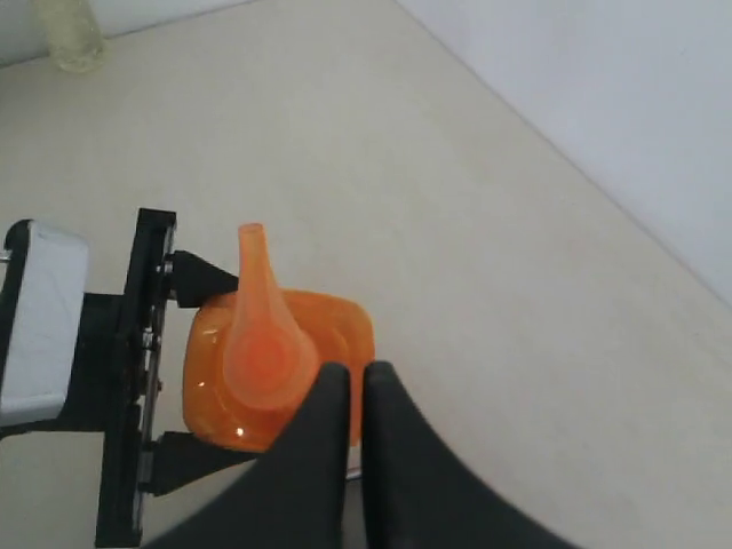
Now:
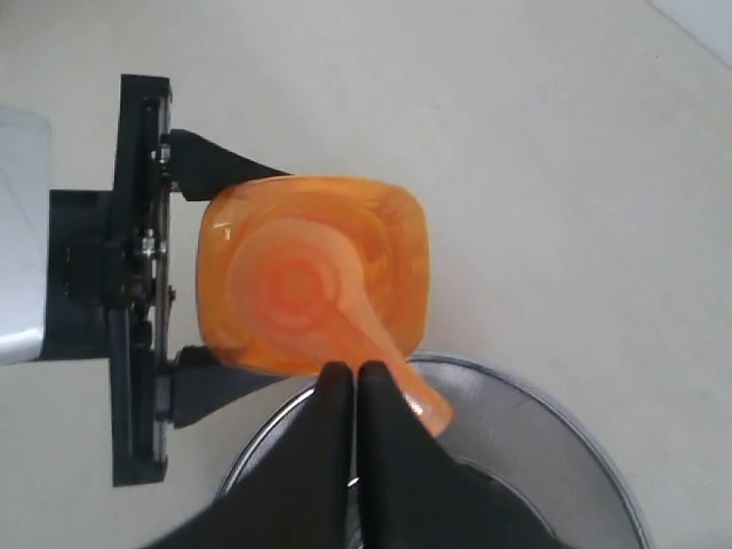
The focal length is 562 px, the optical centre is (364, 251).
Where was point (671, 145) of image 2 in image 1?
[590, 284]
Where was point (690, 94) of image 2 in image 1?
[604, 241]
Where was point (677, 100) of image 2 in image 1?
[594, 245]
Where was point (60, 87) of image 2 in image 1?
[46, 193]
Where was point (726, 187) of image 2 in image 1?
[634, 322]
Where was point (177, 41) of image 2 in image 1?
[164, 158]
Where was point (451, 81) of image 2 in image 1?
[410, 215]
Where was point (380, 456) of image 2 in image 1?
on the gripper
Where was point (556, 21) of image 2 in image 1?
[496, 170]
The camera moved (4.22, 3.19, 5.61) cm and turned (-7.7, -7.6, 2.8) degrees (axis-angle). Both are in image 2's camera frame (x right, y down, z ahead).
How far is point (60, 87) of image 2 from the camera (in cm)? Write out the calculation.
In image 1: (46, 193)
Lens distortion: small
With the camera's turn undone = (46, 193) rotated by (7.7, 7.6, -2.8) degrees = (129, 135)
Parallax in x = 129 − 60 = 69 px
Pixels from centre = 129 − 364 = -235 px
Depth = (focal length × move right − pixels from centre × move ahead) ÷ parallax = (562 × 4.22 − (-235) × 5.61) ÷ 69 = (2371.64 − (-1318.35)) ÷ 69 = 3689.99 ÷ 69 = 53.5 cm
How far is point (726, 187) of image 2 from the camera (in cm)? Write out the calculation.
In image 1: (634, 322)
Lens distortion: small
With the camera's turn undone = (634, 322) rotated by (7.7, 7.6, -2.8) degrees = (732, 232)
Parallax in y = 232 − 187 = 45 px
Pixels from centre = 232 − 251 = -19 px
Depth = (focal length × move down − pixels from centre × move ahead) ÷ parallax = (562 × 3.19 − (-19) × 5.61) ÷ 45 = (1792.78 − (-106.59)) ÷ 45 = 1899.37 ÷ 45 = 42.2 cm
